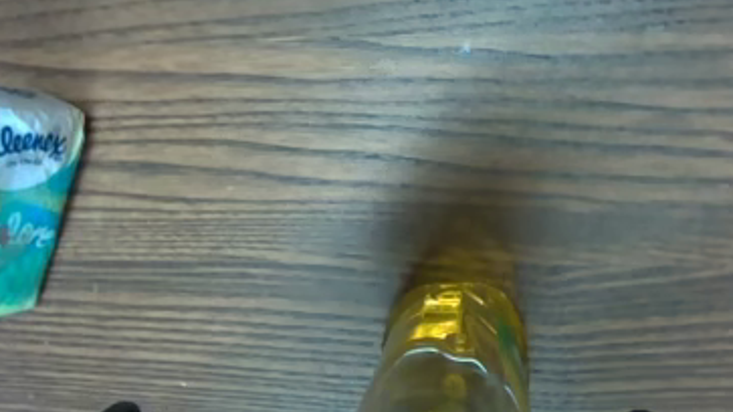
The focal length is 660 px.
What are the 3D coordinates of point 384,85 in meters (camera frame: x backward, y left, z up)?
(-0.208, -0.006, 0.038)

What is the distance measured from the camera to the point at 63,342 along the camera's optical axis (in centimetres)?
24.0

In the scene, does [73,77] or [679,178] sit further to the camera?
[73,77]

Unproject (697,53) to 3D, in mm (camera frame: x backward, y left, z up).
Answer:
(-190, -99, 46)

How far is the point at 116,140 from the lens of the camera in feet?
0.74

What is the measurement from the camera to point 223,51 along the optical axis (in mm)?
215

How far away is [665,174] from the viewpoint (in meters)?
0.20

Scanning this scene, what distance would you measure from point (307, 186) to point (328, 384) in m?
0.07

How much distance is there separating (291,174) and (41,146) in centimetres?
7.6

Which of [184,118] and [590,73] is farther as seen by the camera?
[184,118]

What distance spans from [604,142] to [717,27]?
0.153 ft

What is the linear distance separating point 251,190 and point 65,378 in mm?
100

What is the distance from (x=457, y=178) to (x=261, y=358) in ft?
0.30

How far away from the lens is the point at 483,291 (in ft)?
0.67

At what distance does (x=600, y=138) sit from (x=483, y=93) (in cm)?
3.9

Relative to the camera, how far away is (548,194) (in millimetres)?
203

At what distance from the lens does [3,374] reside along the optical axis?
246 mm

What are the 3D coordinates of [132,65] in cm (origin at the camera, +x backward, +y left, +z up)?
(-22.1, 7.8, 4.7)

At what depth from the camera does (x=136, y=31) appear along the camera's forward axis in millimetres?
220

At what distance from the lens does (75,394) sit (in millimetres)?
242
